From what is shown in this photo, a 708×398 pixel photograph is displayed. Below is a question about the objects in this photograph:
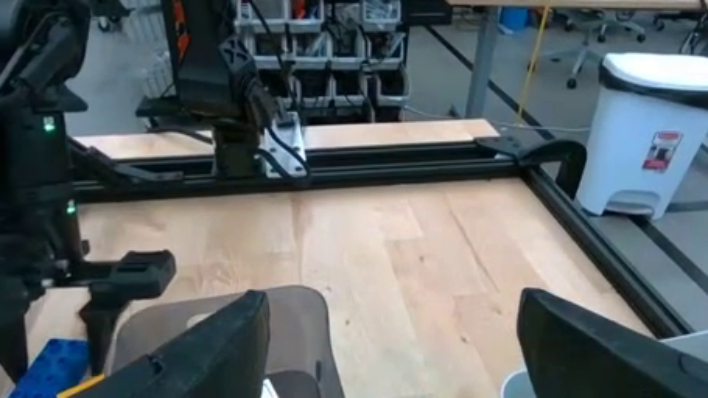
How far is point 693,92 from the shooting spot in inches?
68.64

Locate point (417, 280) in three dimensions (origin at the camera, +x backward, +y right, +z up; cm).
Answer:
(-49.0, 6.2, -8.0)

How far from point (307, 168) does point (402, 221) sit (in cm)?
13.6

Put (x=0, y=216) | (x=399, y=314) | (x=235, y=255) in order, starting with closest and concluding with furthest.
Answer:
(x=0, y=216)
(x=399, y=314)
(x=235, y=255)

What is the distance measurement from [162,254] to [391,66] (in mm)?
1940

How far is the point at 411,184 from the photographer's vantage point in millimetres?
643

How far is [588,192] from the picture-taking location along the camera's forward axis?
2046 mm

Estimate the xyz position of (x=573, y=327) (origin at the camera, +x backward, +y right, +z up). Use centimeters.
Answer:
(-8.3, 3.6, -2.1)

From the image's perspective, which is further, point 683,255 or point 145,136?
point 683,255

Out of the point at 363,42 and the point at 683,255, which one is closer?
the point at 683,255

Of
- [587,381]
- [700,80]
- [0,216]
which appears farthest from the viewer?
[700,80]

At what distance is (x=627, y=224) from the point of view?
79.15 inches

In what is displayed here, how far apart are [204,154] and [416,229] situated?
301 mm

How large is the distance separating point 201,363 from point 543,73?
3.79m

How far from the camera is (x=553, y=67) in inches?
143.16

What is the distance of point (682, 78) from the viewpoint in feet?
5.82

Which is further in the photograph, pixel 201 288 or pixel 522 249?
pixel 522 249

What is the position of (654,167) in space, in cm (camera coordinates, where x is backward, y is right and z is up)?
(-191.8, 113.3, 11.9)

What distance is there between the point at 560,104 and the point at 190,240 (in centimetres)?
296.7

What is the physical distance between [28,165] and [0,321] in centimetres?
9.5

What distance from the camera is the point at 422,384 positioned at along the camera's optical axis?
388mm

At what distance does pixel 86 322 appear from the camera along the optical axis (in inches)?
13.70

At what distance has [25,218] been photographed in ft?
0.99
